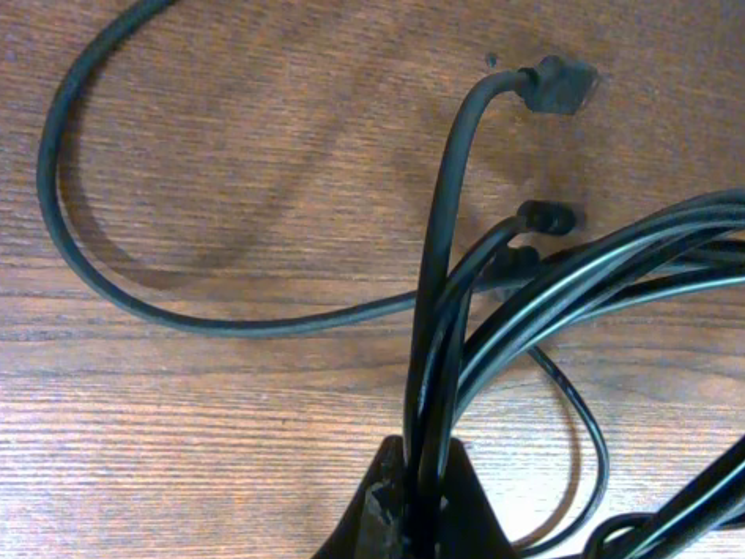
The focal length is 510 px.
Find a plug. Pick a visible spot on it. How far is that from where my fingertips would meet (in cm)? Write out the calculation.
Where the fingertips would meet: at (429, 465), depth ≈ 9.5 cm
Plug: at (556, 92), depth ≈ 16.1 cm
Ahead = object depth − fingertip depth = 16.1 − 9.5 = 6.6 cm
Right of the fingertips ≈ 4.0 cm
Down from the fingertips ≈ -9.4 cm
Total distance = √(ahead² + right² + down²) = √(6.6² + 4.0² + (-9.4)²) = 12.2 cm
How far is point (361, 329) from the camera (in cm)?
15.4
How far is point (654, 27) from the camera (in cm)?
16.7
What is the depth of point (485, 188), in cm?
15.9
